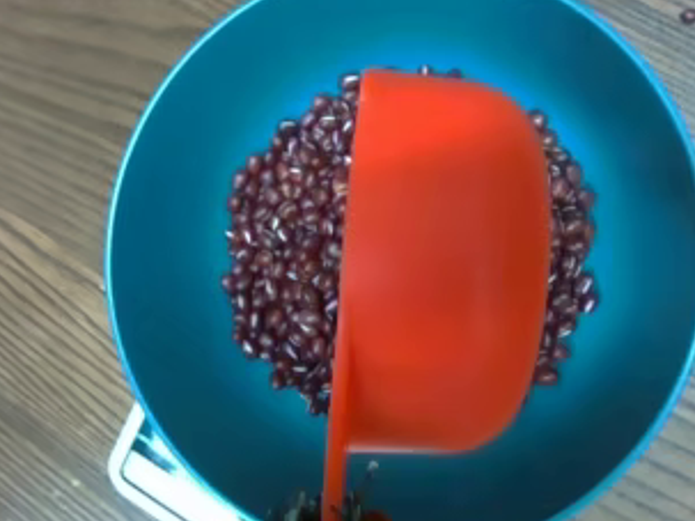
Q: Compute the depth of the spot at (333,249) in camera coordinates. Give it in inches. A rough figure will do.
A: 10 inches from the camera.
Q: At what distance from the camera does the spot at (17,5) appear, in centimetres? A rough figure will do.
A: Roughly 35 centimetres from the viewpoint.
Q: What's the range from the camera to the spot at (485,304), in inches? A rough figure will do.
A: Depth: 4 inches.
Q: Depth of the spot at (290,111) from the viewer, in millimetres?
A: Somewhere near 261 millimetres.
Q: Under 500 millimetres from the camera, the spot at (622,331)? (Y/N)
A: Y.
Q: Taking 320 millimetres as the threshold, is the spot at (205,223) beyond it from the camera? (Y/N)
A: N.
